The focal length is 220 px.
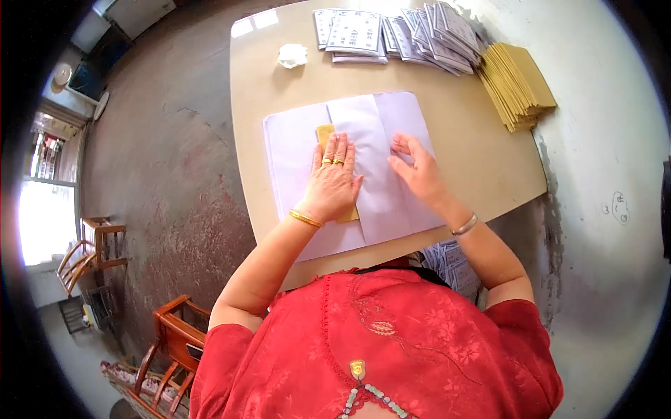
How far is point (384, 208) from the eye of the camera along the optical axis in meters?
0.399

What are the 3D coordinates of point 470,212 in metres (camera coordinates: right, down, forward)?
(0.199, 0.000, 0.315)

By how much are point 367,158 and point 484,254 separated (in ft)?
0.906

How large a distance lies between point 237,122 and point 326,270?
1.200 feet

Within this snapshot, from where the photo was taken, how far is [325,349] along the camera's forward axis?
18.7cm

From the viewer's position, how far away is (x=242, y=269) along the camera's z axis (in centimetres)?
30.3

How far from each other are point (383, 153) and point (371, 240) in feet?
0.550

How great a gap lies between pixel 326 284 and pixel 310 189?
16.1cm

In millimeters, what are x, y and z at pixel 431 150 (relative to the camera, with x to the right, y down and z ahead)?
(166, -126, 403)

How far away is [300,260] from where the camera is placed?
1.276 ft

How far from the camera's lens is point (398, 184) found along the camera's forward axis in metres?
0.403

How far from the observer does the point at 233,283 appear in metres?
0.294

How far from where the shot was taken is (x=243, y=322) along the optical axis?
0.864 feet

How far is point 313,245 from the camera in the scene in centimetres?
39.1

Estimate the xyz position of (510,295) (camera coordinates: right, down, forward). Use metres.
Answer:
(0.275, 0.142, 0.271)

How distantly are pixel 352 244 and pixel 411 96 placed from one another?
1.114 feet

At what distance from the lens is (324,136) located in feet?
1.293

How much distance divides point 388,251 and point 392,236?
0.104ft
